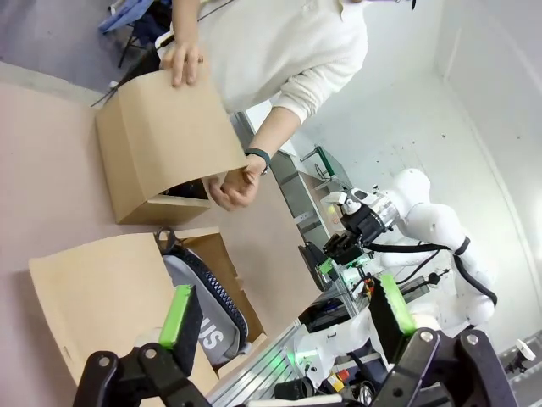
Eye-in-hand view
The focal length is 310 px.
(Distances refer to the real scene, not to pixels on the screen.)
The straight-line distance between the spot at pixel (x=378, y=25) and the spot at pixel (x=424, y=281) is 229cm.
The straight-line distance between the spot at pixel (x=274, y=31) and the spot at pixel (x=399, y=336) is 80cm.
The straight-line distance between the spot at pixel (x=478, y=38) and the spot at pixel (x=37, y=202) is 327cm.
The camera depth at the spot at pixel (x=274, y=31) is 71cm.
